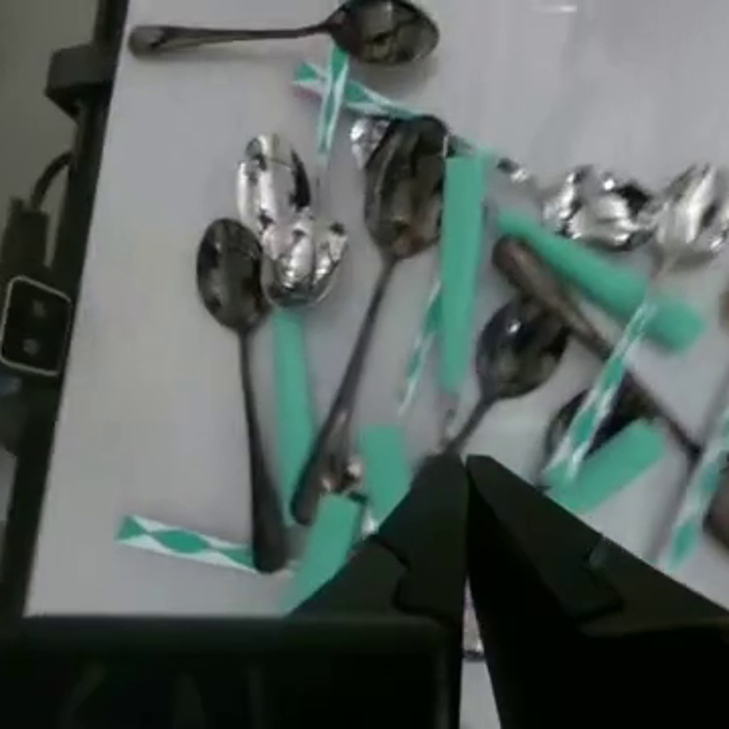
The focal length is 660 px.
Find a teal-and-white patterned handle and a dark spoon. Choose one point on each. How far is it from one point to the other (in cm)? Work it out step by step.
Teal-and-white patterned handle: at (148, 535), depth ≈ 31.1 cm
Dark spoon: at (229, 290), depth ≈ 32.5 cm
Gap across the image ≈ 12.3 cm
Depth gap = 32.5 − 31.1 = 1.4 cm
Total distance = √(gap across the image² + depth gap²) = √(12.3² + 1.4²) = 12.4 cm
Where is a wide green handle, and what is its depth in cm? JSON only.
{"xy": [612, 284], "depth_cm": 31.0}
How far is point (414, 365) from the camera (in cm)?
31.9
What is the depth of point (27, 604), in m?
0.323
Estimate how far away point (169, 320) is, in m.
0.340
